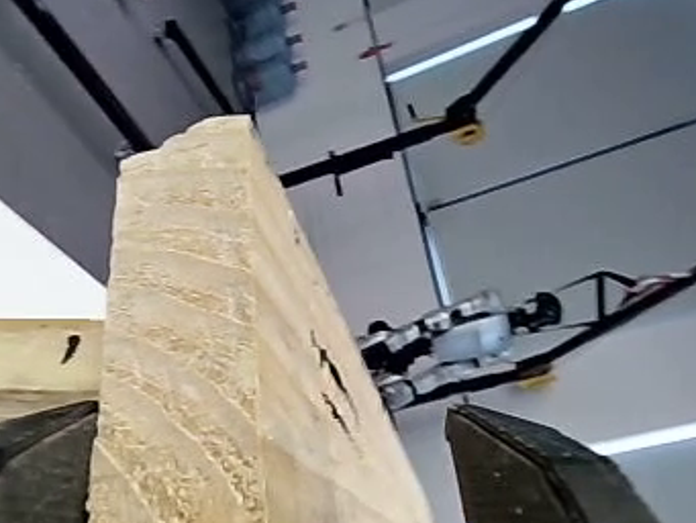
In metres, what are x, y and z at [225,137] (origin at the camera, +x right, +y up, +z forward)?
(-0.024, 0.024, 0.127)

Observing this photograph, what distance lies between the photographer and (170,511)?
0.074 metres

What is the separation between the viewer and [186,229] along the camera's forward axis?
109mm

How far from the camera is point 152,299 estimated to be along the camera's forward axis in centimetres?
9.9

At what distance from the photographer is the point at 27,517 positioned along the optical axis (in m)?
0.068

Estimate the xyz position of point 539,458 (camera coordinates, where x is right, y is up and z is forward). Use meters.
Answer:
(0.023, -0.024, 0.075)

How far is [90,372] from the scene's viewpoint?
0.350 feet

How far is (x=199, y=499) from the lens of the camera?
2.95 inches

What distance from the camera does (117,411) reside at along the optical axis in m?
0.085

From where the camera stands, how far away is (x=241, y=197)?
113 millimetres

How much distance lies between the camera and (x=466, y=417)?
97 millimetres
